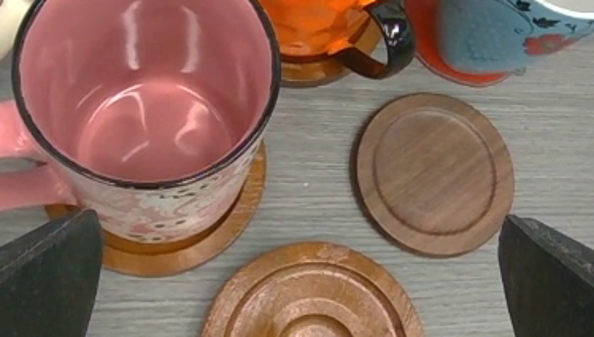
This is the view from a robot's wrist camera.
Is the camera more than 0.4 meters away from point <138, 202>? No
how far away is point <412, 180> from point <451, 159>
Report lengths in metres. About 0.026 meters, straight-line.
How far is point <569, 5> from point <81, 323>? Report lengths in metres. 0.280 meters or so.
